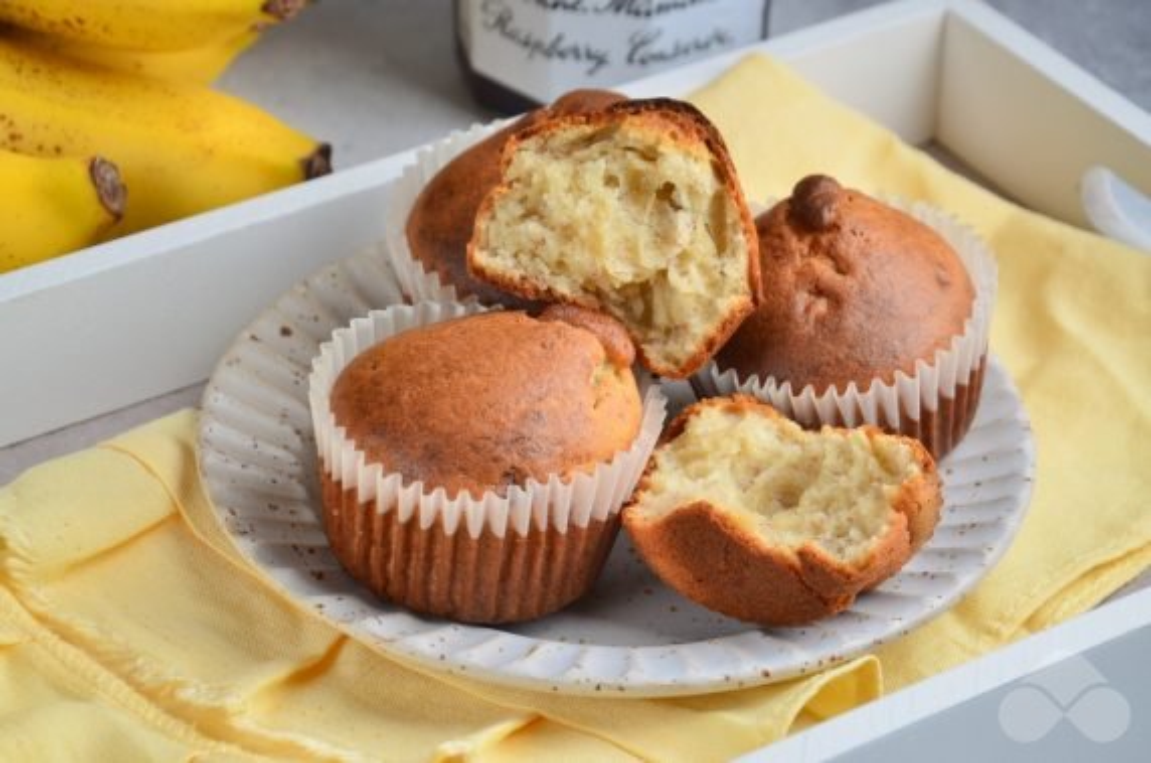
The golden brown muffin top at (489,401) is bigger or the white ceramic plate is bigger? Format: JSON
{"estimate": "white ceramic plate"}
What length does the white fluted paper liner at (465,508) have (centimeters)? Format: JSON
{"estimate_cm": 6.7}
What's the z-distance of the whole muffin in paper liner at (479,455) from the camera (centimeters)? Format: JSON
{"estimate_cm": 60.8}
